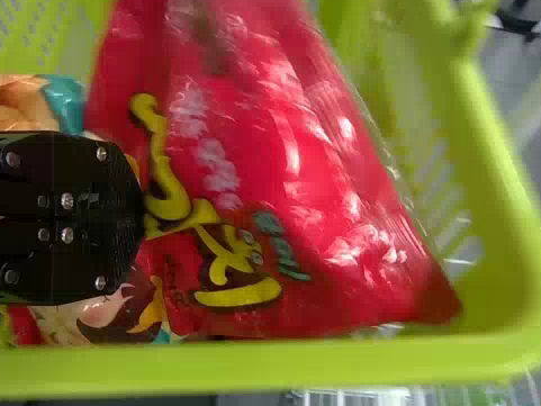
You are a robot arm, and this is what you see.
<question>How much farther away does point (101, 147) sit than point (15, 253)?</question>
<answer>3.1 cm</answer>
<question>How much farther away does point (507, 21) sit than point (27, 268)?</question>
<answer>192.2 cm</answer>
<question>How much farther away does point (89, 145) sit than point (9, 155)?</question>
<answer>2.4 cm</answer>
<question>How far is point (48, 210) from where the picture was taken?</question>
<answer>12.3 cm</answer>
